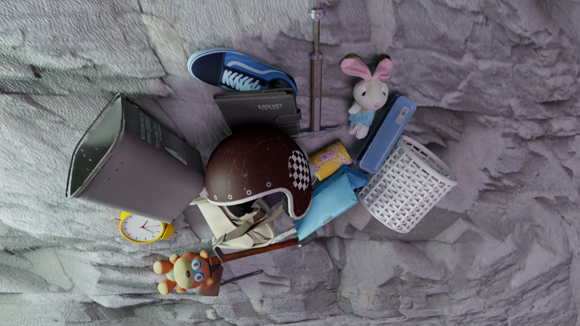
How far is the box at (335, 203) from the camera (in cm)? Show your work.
Edges: (296, 229), (367, 175)
Actual span ≈ 23.6 cm
Span in the image = sqrt((367 - 296)^2 + (229 - 175)^2) = 89 px
Focal length ≈ 420 px
Distance = focal length * actual span / span in the image = 420 * 23.6 / 89 = 111.4 cm
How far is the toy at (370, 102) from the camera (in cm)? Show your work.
Edges: (359, 56), (358, 139)
Actual span ≈ 19.4 cm
Span in the image = sqrt((359 - 358)^2 + (139 - 56)^2) = 83 px
Distance = focal length * actual span / span in the image = 420 * 19.4 / 83 = 98.2 cm
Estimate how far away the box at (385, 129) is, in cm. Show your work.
Edges: (407, 98), (363, 170)
Actual span ≈ 21.4 cm
Span in the image = sqrt((407 - 363)^2 + (170 - 98)^2) = 84 px
Distance = focal length * actual span / span in the image = 420 * 21.4 / 84 = 107.0 cm
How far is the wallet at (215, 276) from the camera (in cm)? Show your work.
Edges: (214, 265), (207, 296)
Actual span ≈ 9.3 cm
Span in the image = sqrt((214 - 207)^2 + (296 - 265)^2) = 32 px
Distance = focal length * actual span / span in the image = 420 * 9.3 / 32 = 122.1 cm
